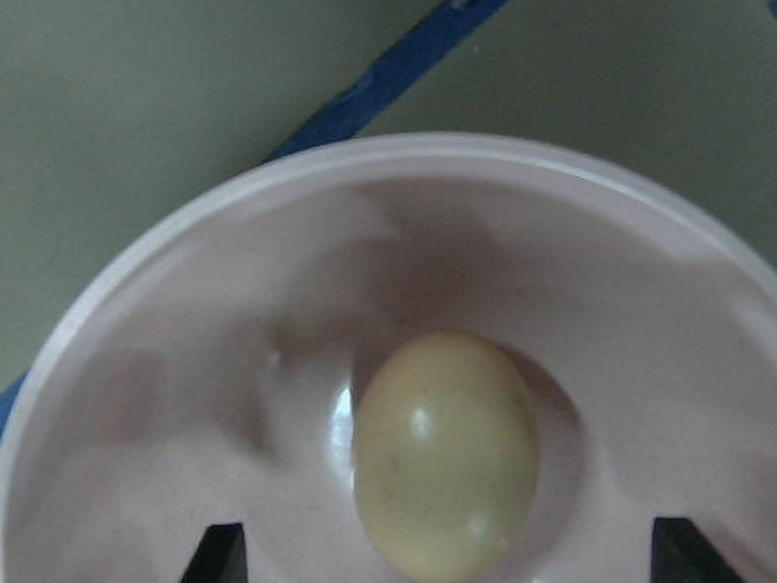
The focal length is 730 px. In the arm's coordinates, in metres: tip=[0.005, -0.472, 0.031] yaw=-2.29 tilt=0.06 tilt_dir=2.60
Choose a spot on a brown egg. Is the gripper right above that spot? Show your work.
Brown egg: at (446, 456)
Going straight down, the gripper lands at: (443, 546)
Gap right in the image ≈ 0.000 m
Gap up in the image ≈ 0.024 m
Image right, in the arm's axes = (cos(yaw), sin(yaw)) = (cos(-2.29), sin(-2.29)) = (-0.659, -0.752)
Image up, in the arm's axes = (-sin(yaw), cos(yaw)) = (0.752, -0.659)
Move = gap right · image right + gap up · image up = 0.000 · (-0.659, -0.752) + 0.024 · (0.752, -0.659) = (0.018, -0.016) m
Target = tip + move = (0.005, -0.472) + (0.018, -0.016) = (0.023, -0.488) m
Length of the move = √(0.018² + (-0.016)²) = 0.024 m
Lined up (within 0.02 m)? 0.024 ≥ 0.02, so no
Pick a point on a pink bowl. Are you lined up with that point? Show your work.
Pink bowl: at (193, 298)
Going straight down, the gripper lands at: (443, 546)
Gap right in the image ≈ -0.049 m
Gap up in the image ≈ 0.058 m
Image right, in the arm's axes = (cos(yaw), sin(yaw)) = (cos(-2.29), sin(-2.29)) = (-0.659, -0.752)
Image up, in the arm's axes = (-sin(yaw), cos(yaw)) = (0.752, -0.659)
Move = gap right · image right + gap up · image up = -0.049 · (-0.659, -0.752) + 0.058 · (0.752, -0.659) = (0.076, -0.001) m
Target = tip + move = (0.005, -0.472) + (0.076, -0.001) = (0.081, -0.473) m
Length of the move = √(0.076² + (-0.001)²) = 0.076 m
Lined up (within 0.02 m)? 0.076 ≥ 0.02, so no
